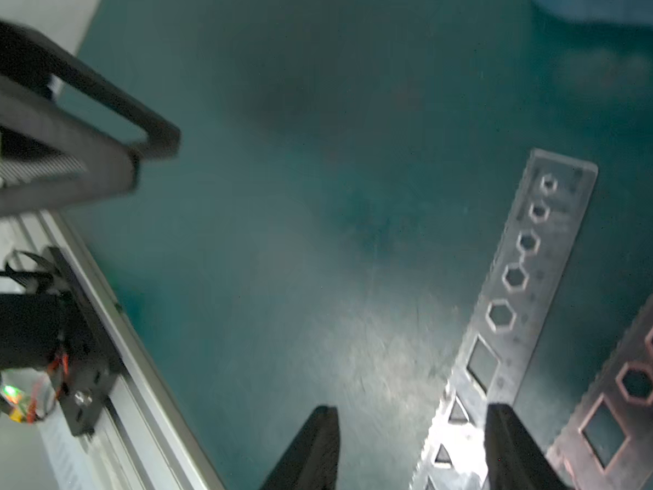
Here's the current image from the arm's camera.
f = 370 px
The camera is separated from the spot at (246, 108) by 32.1cm.
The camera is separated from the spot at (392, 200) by 22.1cm.
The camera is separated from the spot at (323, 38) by 28.2cm.
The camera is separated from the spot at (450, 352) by 18.5cm.
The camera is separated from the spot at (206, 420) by 28.4cm.
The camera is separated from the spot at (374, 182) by 23.2cm.
